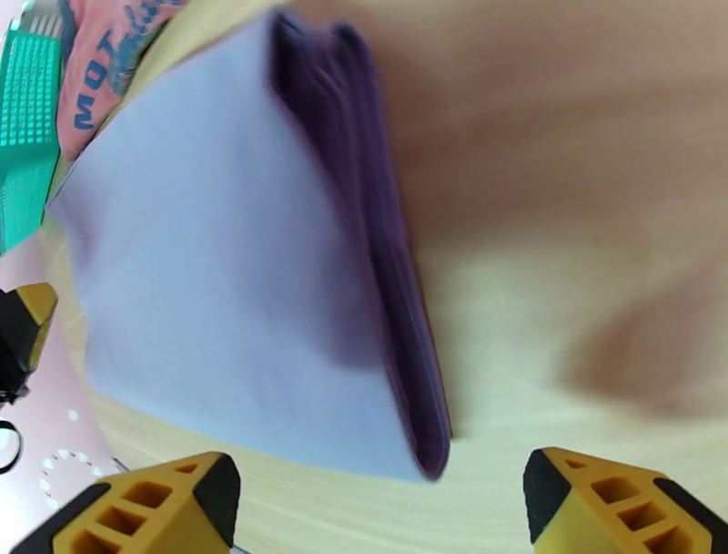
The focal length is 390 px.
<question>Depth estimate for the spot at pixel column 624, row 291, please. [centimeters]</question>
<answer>Approximately 9.0 centimeters</answer>
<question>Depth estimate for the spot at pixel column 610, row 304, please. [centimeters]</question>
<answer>Approximately 9.3 centimeters</answer>
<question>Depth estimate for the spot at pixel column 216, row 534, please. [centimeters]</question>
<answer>Approximately 7.3 centimeters</answer>
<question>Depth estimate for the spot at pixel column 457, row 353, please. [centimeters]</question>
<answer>Approximately 12.3 centimeters</answer>
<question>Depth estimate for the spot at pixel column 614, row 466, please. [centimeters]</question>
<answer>Approximately 7.0 centimeters</answer>
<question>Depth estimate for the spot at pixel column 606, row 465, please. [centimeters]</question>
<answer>Approximately 7.2 centimeters</answer>
